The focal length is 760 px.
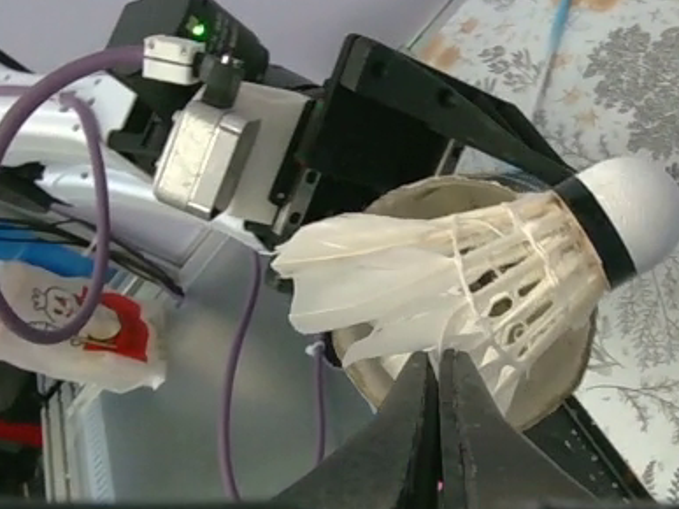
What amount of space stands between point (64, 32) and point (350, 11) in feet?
0.95

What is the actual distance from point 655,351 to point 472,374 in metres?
0.39

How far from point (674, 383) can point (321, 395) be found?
31.8 centimetres

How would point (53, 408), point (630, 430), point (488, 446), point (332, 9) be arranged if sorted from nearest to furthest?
point (488, 446)
point (630, 430)
point (332, 9)
point (53, 408)

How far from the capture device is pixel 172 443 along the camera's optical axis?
0.82 metres

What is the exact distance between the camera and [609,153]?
0.55 m

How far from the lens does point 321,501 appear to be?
77mm

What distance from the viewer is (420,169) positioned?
1.221 feet

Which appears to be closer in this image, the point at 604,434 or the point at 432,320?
the point at 432,320

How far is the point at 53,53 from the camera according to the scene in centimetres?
77.9

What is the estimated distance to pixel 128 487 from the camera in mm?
844

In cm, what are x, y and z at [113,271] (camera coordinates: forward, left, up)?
(93.6, 26.1, -2.0)

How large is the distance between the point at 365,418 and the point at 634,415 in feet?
0.77

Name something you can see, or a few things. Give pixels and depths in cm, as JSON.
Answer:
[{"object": "white shuttlecock", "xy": [485, 264], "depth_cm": 17.5}]

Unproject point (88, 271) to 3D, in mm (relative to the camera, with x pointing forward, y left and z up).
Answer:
(888, 274, -19)

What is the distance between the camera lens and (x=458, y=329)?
174mm

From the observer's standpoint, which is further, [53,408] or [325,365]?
[53,408]

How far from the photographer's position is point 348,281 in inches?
6.88
